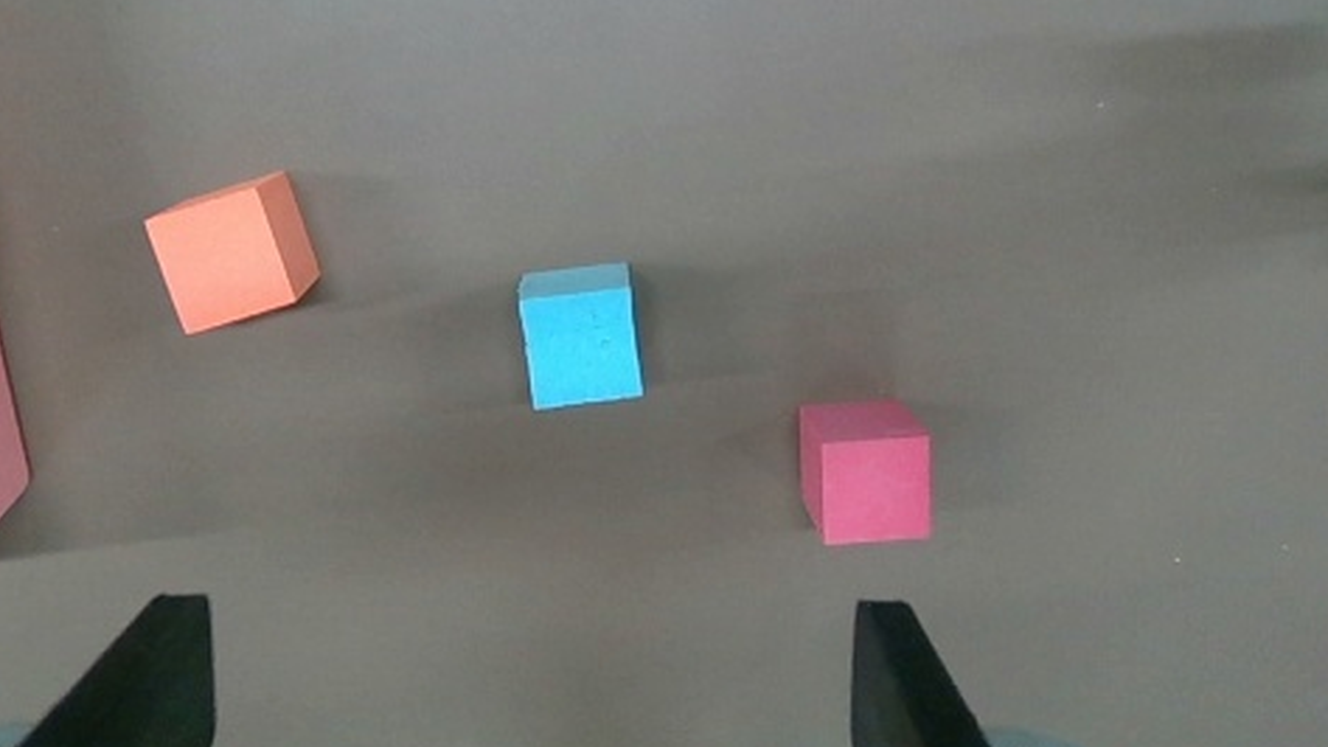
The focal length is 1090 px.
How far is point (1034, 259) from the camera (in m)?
0.63
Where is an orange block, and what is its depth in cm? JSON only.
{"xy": [234, 251], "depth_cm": 54.5}
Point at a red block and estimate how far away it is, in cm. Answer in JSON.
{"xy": [863, 453], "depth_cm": 57.9}
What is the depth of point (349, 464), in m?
0.63
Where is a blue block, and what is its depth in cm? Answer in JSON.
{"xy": [576, 313], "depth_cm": 55.6}
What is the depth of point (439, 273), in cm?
61.4
